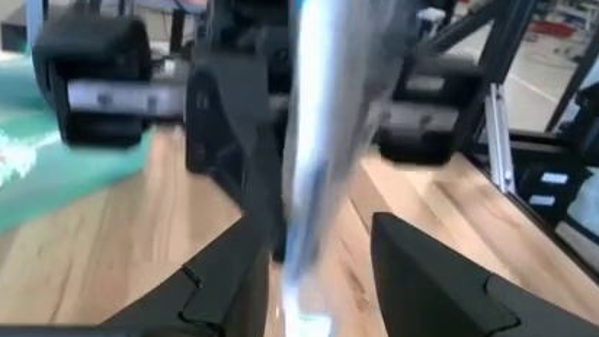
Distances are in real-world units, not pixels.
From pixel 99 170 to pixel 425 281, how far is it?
0.42m

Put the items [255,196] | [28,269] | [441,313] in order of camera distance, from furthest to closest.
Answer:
[28,269], [255,196], [441,313]

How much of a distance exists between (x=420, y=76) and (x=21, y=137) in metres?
0.45

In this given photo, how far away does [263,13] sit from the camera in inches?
7.87

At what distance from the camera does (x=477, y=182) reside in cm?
64.1

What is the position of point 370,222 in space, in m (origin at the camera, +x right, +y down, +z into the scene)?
(0.073, 0.056, 0.496)

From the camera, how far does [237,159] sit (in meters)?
0.18

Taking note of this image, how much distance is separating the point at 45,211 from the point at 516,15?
0.60 m

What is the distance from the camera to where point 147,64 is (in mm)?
200

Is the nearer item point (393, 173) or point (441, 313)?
point (441, 313)

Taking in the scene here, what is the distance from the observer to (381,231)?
9.8 cm

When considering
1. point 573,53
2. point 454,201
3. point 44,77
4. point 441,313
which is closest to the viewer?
point 441,313

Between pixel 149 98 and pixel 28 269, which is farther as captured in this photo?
pixel 28 269

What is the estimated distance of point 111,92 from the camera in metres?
0.19

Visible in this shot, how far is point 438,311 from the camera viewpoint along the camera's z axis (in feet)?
0.24

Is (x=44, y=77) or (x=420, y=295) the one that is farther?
(x=44, y=77)

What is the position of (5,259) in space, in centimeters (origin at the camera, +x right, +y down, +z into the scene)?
(-22.0, 6.8, 34.1)

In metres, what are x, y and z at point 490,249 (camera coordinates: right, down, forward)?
(0.199, 0.084, 0.501)

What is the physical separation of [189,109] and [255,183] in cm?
5.2

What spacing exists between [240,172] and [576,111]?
80.2 cm

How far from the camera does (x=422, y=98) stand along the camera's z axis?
0.711 feet

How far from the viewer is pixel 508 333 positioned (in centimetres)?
5.9

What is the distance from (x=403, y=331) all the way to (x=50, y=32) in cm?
16.7
